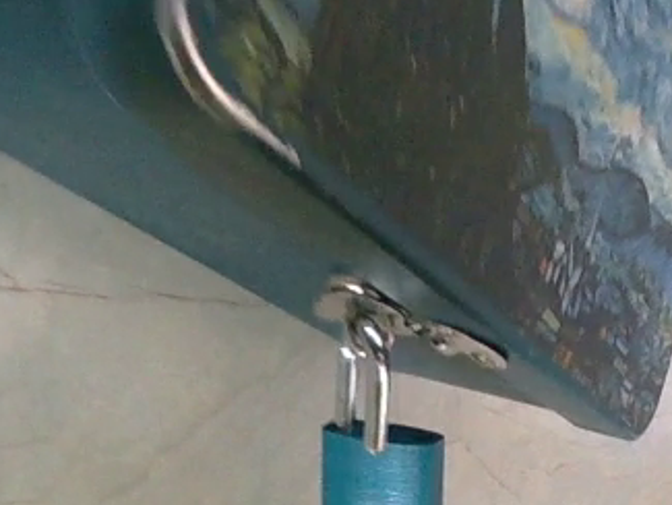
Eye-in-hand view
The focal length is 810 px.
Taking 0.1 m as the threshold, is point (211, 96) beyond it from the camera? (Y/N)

N

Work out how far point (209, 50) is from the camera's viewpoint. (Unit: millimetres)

The depth is 75 mm.

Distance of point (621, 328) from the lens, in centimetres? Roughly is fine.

Estimated at 17 cm.

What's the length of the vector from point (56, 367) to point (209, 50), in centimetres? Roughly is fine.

Around 10 cm.

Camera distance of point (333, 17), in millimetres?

It's roughly 87 mm from the lens.

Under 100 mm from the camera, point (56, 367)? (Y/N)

N

